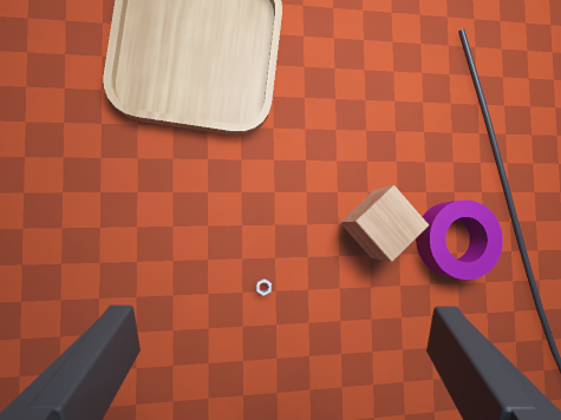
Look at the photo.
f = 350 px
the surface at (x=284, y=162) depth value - 24.7cm
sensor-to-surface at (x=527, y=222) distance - 26.8cm
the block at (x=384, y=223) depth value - 21.7cm
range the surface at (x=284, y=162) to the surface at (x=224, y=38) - 9.5cm
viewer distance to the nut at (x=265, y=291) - 23.6cm
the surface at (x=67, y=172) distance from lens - 22.9cm
